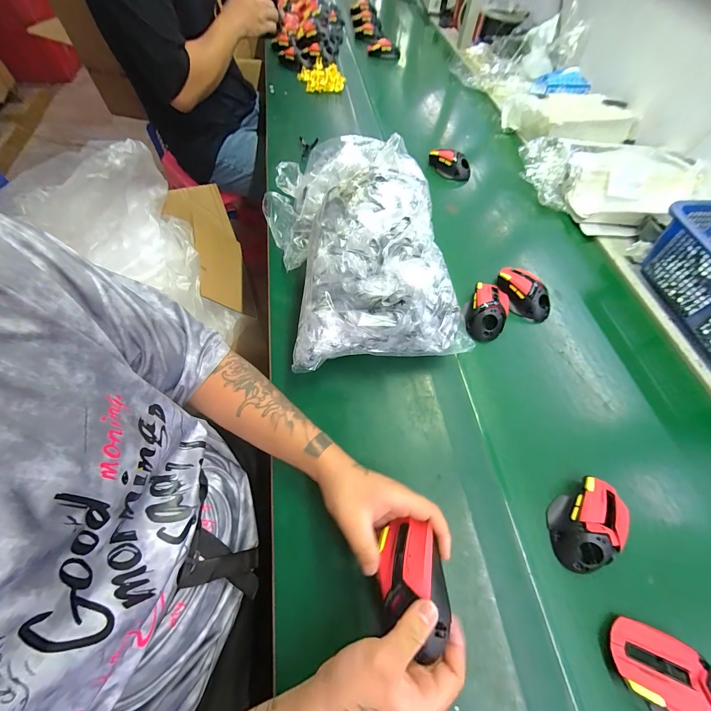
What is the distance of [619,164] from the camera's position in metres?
0.666

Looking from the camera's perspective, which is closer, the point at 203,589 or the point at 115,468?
the point at 115,468

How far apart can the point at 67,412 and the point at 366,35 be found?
145.2cm

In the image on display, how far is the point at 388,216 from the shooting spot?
416mm

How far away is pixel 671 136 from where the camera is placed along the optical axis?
727mm

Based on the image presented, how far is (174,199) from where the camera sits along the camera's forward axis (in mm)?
914

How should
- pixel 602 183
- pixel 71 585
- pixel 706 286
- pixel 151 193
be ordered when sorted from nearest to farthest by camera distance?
pixel 71 585, pixel 706 286, pixel 602 183, pixel 151 193

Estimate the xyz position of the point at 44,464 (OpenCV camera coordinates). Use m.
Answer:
(-0.209, 0.074, 0.205)

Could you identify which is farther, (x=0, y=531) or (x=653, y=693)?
(x=653, y=693)

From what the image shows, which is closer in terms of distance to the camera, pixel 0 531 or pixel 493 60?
pixel 0 531

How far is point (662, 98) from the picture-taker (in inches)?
28.58

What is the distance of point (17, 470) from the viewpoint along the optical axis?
0.194 meters

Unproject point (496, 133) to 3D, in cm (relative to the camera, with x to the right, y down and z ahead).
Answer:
(39.5, -62.3, 85.2)

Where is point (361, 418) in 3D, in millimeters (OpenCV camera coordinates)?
(9, 92, 446)

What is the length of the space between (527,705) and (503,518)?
0.166 m

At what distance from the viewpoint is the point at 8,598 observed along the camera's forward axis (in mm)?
188

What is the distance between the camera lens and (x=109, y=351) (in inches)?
10.17

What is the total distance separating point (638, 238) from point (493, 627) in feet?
2.440

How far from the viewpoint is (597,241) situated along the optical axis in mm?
640

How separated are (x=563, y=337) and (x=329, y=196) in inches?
18.07

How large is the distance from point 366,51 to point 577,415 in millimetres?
1308

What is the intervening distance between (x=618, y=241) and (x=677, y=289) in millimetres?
154

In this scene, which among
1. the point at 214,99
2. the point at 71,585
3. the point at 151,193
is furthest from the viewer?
the point at 214,99
